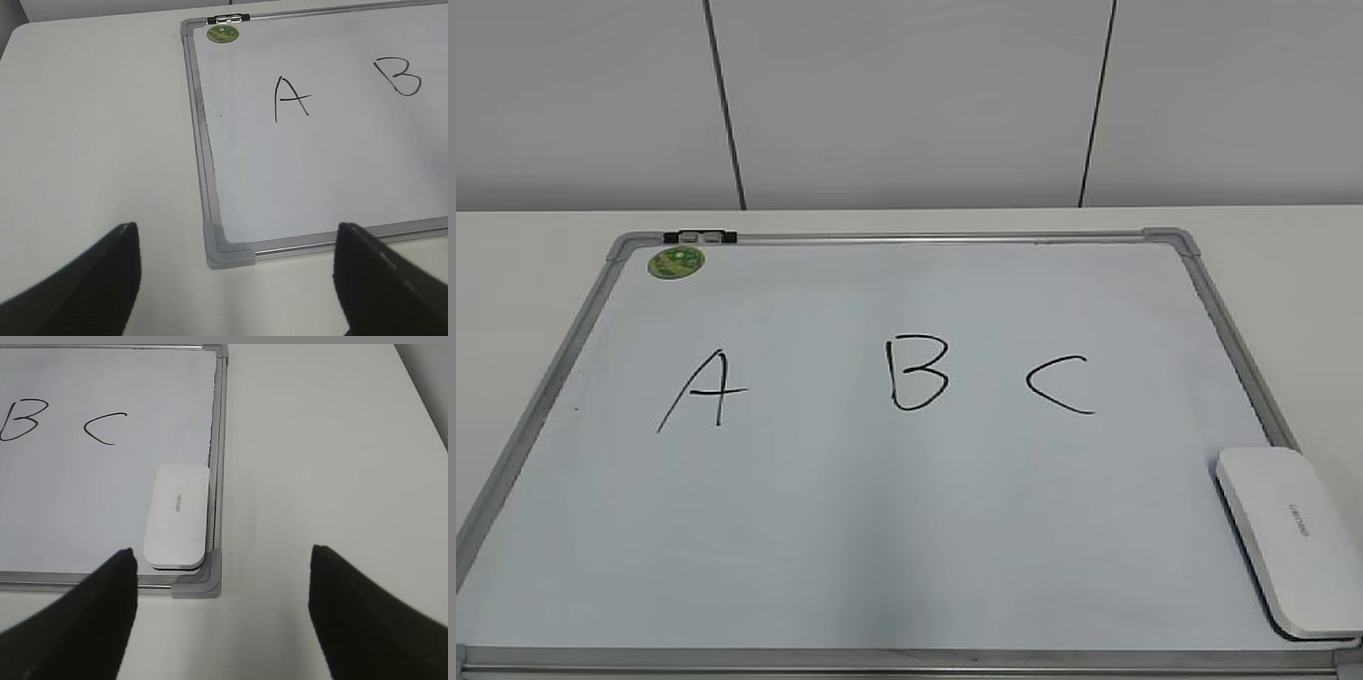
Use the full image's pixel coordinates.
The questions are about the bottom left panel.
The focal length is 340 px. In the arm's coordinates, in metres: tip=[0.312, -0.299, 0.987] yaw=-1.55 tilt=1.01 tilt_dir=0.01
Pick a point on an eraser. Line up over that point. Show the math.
Eraser: pixel (178, 516)
Going straight down, the gripper lands at: (213, 663)
Gap right in the image ≈ -0.037 m
Gap up in the image ≈ 0.138 m
Image right, in the arm's axes = (cos(yaw), sin(yaw)) = (cos(-1.55), sin(-1.55)) = (0.021, -1.000)
Image up, in the arm's axes = (-sin(yaw), cos(yaw)) = (1.000, 0.021)
Move = gap right · image right + gap up · image up = -0.037 · (0.021, -1.000) + 0.138 · (1.000, 0.021) = (0.137, 0.040) m
Target = tip + move = (0.312, -0.299) + (0.137, 0.040) = (0.449, -0.259) m
Distance to move = √(0.137² + 0.040²) = 0.143 m
Already lined up (within 0.02 m)? 0.143 ≥ 0.02, so no
